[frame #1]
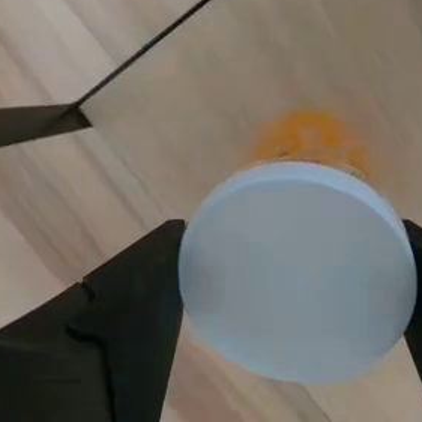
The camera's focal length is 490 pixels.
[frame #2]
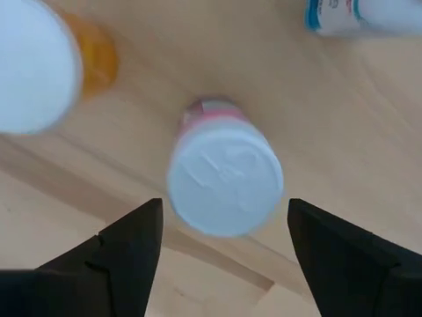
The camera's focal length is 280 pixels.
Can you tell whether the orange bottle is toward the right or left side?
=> left
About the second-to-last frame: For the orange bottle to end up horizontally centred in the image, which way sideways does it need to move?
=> left
